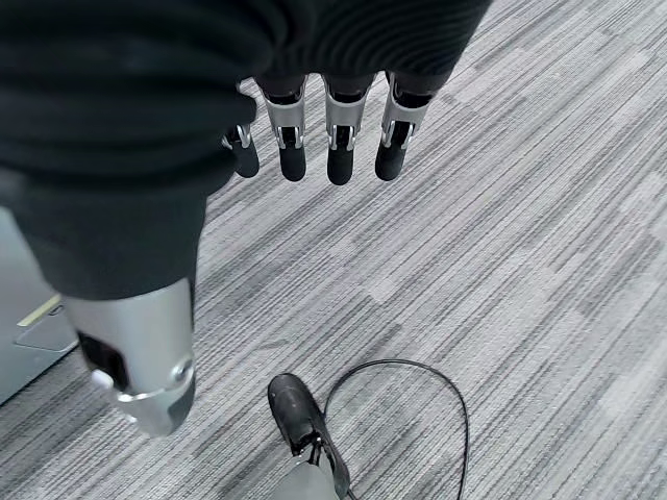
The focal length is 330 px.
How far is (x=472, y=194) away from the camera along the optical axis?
643 mm

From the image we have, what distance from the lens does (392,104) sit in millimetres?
127

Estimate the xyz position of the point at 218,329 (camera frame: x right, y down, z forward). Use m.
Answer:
(-0.170, 0.113, 0.571)

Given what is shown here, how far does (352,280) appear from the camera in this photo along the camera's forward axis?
58.8 cm

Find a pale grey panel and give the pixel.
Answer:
(26,332)

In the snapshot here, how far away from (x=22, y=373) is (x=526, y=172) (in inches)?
37.49

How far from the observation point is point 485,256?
59.0 cm

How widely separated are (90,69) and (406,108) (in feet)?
0.365

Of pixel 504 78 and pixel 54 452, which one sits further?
pixel 504 78

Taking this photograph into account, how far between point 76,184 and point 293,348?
0.525m

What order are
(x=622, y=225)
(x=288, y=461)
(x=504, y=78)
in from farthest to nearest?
(x=504, y=78)
(x=622, y=225)
(x=288, y=461)

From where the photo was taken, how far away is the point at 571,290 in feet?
1.822

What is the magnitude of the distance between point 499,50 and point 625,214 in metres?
0.485

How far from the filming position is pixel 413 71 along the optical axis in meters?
0.092

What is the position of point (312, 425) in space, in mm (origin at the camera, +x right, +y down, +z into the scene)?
(-6, 233, 475)

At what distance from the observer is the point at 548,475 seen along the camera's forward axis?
0.462m

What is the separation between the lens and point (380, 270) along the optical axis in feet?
1.944
